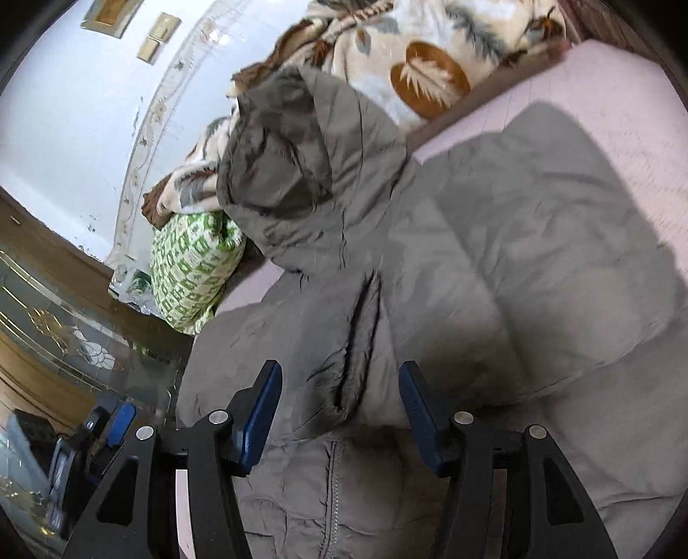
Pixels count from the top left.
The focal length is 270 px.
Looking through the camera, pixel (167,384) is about 38 in away.
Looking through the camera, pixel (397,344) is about 6 in away.
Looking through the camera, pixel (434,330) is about 6 in away.
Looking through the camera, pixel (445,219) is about 7 in away.
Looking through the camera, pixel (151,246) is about 38 in away.
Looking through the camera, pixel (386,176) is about 11 in away.
